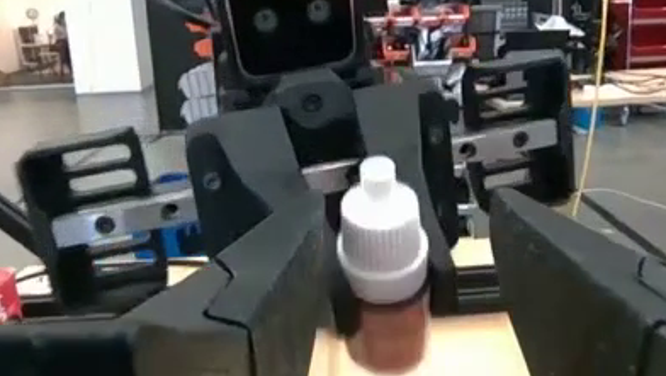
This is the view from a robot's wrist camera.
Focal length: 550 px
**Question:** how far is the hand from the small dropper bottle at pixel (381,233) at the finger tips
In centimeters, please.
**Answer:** 1.3 cm

